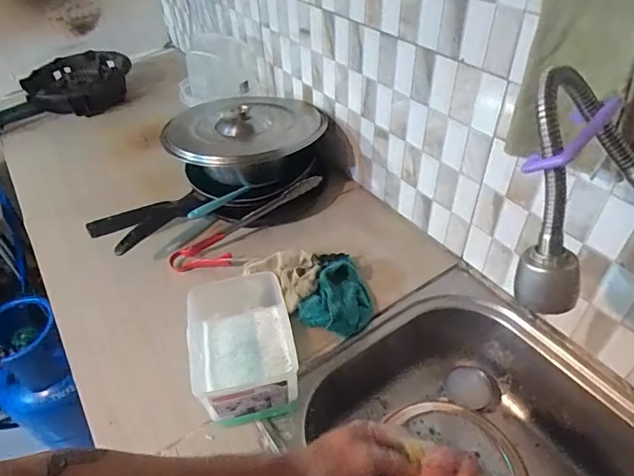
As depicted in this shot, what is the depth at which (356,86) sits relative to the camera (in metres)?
0.765

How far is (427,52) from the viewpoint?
609mm

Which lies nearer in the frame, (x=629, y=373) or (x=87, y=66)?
(x=629, y=373)

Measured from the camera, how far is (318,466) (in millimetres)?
390

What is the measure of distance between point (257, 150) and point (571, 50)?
478 millimetres

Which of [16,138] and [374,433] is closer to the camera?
[374,433]

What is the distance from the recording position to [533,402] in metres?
0.704

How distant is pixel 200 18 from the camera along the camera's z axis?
44.66 inches

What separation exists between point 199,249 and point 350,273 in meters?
0.273

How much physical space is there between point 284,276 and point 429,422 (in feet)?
1.001

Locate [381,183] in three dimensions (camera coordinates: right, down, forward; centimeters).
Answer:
(11.7, -10.0, 82.8)

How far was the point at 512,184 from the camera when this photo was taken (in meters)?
0.598

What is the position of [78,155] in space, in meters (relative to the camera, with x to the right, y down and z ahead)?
(-0.628, -0.218, 1.165)

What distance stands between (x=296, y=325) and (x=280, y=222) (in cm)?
23.5

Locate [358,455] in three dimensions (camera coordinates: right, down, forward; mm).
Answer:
(36, 191, 397)

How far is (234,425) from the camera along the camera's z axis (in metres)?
0.569

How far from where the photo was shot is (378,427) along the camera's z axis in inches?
17.26

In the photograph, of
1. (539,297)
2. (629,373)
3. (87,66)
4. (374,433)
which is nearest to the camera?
(539,297)

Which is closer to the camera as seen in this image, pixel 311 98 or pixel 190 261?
pixel 190 261

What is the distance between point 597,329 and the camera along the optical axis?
58.0cm

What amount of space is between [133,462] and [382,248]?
52.1 cm

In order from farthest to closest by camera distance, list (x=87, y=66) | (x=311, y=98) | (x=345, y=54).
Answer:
(x=87, y=66), (x=311, y=98), (x=345, y=54)

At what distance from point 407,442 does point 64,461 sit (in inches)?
11.74
